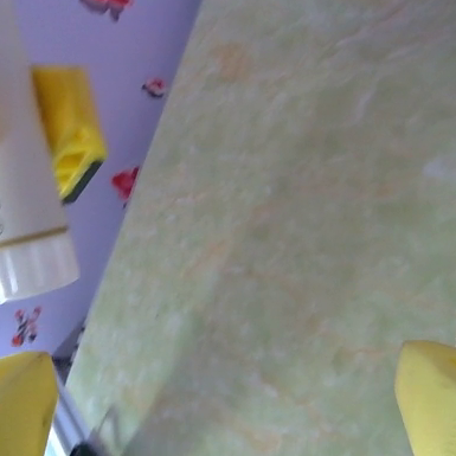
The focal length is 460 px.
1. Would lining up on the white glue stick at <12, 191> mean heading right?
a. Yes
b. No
b. No
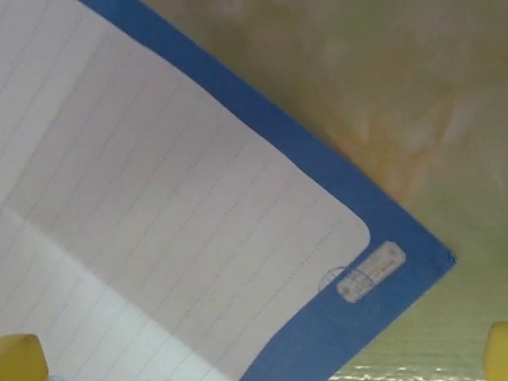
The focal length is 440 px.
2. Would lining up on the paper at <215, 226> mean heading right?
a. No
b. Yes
a. No
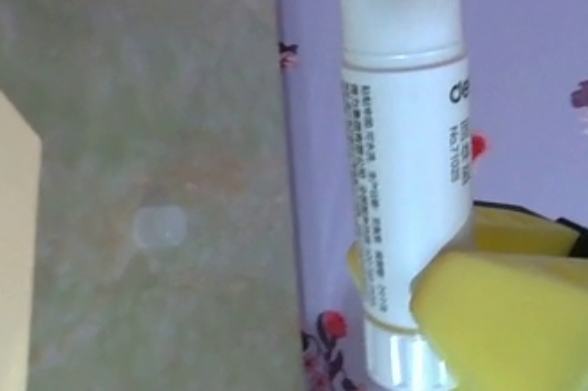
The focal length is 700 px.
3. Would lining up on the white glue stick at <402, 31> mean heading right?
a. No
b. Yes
b. Yes
